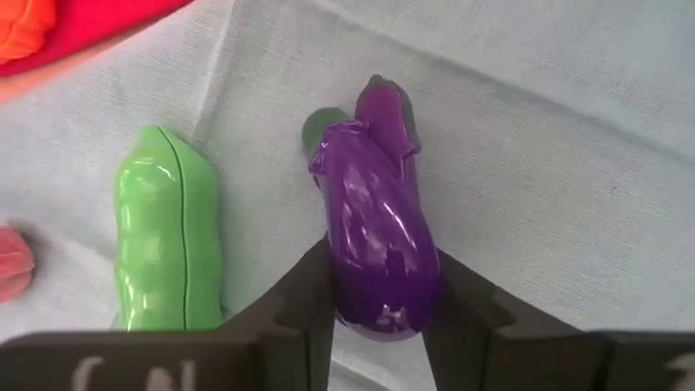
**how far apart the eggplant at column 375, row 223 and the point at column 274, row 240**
Roughly 55 millimeters.

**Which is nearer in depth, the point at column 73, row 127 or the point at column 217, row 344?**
The point at column 217, row 344 is in front.

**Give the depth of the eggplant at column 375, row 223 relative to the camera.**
79 millimeters or so.

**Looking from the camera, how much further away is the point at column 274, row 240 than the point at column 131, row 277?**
20 millimeters more distance.

